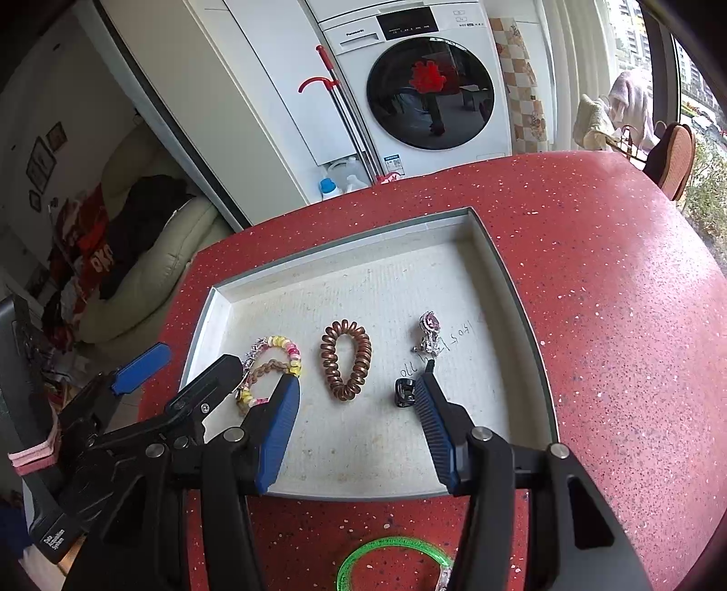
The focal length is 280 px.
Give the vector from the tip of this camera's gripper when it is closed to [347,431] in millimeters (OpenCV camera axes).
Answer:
(-7, 48, 55)

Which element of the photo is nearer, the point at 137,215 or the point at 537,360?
the point at 537,360

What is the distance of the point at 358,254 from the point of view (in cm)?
26.4

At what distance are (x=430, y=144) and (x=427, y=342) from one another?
1087 mm

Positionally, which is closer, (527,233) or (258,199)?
(527,233)

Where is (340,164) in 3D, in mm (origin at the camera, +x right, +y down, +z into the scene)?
(-69, -647, 1117)

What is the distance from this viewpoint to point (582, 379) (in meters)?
0.141

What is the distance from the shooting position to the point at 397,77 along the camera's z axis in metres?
0.746

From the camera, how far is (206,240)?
2.995ft

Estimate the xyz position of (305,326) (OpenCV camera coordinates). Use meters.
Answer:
(-0.046, 0.015, 0.253)

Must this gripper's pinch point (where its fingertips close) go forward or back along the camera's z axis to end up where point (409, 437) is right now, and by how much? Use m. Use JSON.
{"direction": "forward", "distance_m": 0.038}

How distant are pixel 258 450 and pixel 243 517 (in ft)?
0.085

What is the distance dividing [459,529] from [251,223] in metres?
1.128

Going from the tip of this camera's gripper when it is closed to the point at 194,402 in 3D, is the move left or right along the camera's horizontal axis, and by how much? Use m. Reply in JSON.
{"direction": "left", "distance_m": 0.076}

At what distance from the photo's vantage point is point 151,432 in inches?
3.57

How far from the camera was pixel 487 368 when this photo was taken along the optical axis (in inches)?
6.78

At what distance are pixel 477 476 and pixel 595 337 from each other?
0.171 metres

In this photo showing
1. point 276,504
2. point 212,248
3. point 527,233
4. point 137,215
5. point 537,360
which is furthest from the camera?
point 137,215

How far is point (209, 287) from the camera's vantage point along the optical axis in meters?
0.373

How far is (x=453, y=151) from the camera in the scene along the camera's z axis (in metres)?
0.989

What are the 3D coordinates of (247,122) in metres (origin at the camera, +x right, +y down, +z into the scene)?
(-0.333, -0.577, 0.671)

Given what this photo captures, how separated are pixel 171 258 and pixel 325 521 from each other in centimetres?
85.7

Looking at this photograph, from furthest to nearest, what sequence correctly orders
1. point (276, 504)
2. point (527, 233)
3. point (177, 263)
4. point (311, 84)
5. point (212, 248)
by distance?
point (311, 84), point (177, 263), point (212, 248), point (527, 233), point (276, 504)

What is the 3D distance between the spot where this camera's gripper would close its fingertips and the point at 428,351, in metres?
0.080

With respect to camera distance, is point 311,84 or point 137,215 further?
point 137,215

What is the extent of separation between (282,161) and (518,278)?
84.6 cm

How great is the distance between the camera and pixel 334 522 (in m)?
0.150
